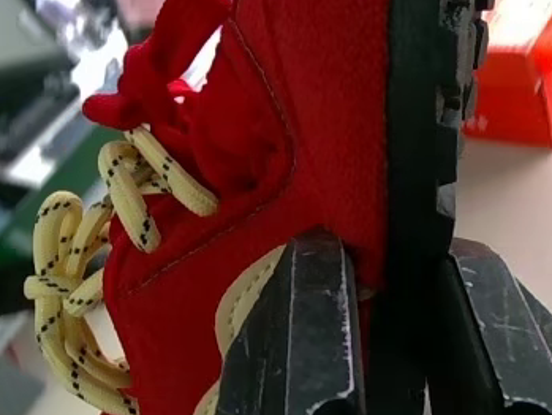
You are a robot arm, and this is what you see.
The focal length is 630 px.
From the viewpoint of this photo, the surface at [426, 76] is 3.0 inches away.
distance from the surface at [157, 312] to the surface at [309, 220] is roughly 2.1 inches
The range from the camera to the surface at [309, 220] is 4.0 inches.
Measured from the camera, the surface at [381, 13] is 3.0 inches away.
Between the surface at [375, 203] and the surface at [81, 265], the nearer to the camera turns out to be the surface at [375, 203].
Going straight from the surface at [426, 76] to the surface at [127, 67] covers 3.4 inches.
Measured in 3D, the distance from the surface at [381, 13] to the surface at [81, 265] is 4.2 inches.
